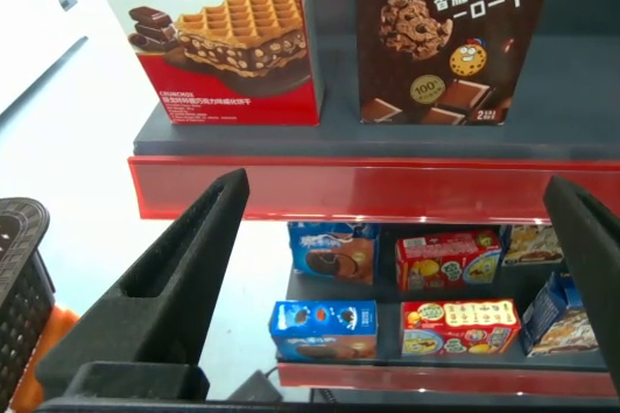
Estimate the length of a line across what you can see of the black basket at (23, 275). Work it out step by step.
Physical span: about 12.9 cm
Opposite edges: (23, 197), (23, 371)
Span in the image = 371 - 197 = 174 px
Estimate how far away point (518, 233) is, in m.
0.570
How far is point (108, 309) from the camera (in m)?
0.074
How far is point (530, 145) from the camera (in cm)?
22.7
